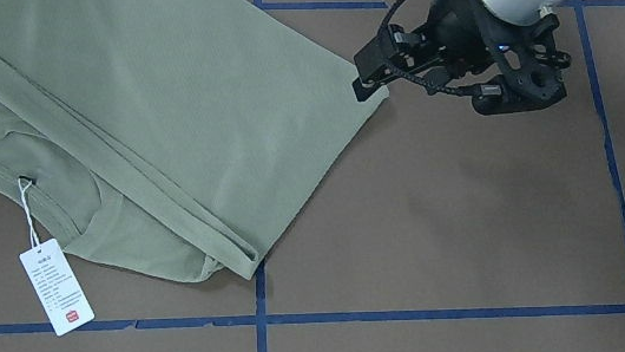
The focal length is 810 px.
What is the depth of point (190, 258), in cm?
85.1
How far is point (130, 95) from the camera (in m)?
0.929
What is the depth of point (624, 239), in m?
0.889
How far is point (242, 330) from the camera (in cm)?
82.8
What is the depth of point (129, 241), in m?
0.856
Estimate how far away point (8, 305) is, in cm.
82.7
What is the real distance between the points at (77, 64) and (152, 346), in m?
0.348
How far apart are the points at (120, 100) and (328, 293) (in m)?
0.326
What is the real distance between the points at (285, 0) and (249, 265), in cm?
36.7
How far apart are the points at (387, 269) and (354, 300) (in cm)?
4.9
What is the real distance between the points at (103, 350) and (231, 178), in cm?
22.3
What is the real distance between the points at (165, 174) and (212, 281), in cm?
13.4
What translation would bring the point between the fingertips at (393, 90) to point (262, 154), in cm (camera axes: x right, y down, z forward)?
-13.6, 5.7, 9.0
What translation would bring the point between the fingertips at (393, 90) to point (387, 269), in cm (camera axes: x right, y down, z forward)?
-0.2, 18.1, 5.0
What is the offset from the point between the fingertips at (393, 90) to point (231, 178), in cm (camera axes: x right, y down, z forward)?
-16.8, 8.5, 7.4
